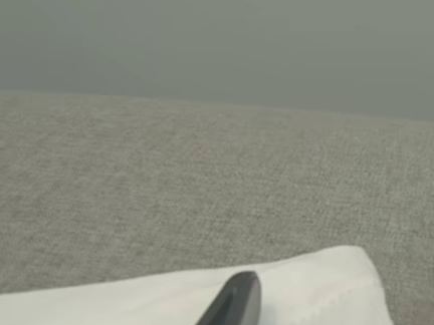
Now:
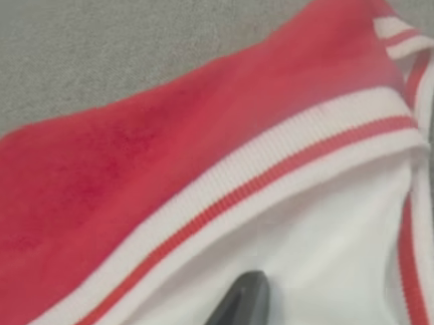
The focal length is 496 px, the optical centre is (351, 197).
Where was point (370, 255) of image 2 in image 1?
moved
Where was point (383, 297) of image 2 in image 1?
moved
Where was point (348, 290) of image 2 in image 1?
moved
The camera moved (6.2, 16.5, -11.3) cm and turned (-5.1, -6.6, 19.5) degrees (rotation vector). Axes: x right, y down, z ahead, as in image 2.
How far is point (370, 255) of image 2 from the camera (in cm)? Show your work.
Match in image 1: it moved, so can't triangulate
Depth ≈ 9.7 cm
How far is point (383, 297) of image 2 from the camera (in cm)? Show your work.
Match in image 1: it moved, so can't triangulate
Depth ≈ 9.2 cm
